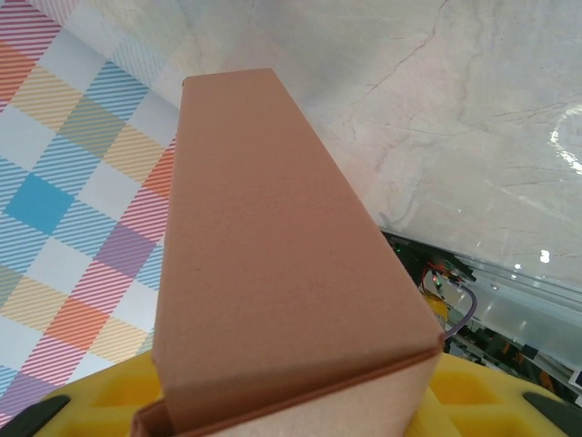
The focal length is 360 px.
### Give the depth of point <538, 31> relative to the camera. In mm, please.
In this image, the depth of point <538, 31> is roughly 113 mm.

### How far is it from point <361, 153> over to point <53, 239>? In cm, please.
A straight line from point <361, 153> to point <53, 239> would be 63.8 cm long.

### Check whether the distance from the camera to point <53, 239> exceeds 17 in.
Yes

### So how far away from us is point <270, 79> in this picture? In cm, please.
The z-distance from the camera to point <270, 79> is 14.8 cm.

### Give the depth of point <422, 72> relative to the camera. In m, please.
From where the picture was taken, point <422, 72> is about 0.163 m away.

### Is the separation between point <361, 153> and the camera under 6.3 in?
No

